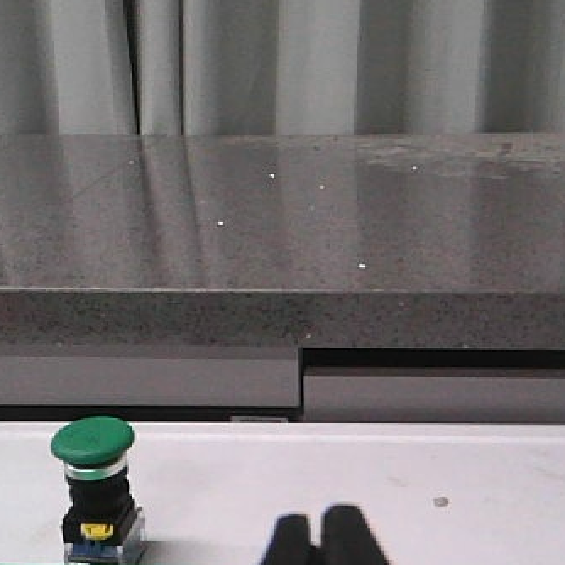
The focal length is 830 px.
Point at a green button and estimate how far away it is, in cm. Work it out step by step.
Position in the image: (97, 440)
Opposite edges: (51, 441), (132, 441)
Apparent span = 132 − 51 = 81 px
Actual span ≈ 3.7 cm
Depth = focal length × actual span / apparent span = 830 × 3.7 / 81 = 37.9 cm
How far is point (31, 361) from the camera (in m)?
0.56
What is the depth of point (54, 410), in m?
0.57
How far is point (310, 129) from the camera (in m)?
0.98
